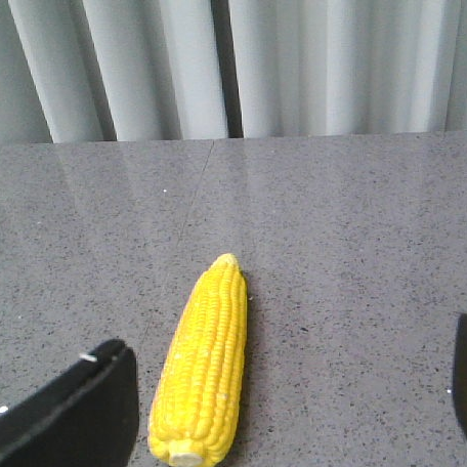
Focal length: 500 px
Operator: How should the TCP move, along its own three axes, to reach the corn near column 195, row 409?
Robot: 5.6 centimeters left; 11.8 centimeters down; 13.0 centimeters forward.
